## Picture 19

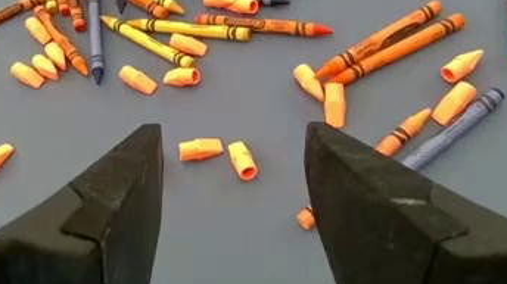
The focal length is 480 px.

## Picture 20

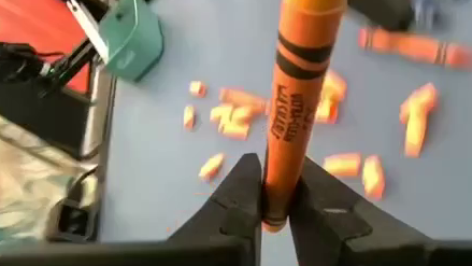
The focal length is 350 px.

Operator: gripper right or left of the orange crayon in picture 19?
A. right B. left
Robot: B
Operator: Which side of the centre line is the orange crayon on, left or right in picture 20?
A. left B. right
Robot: B
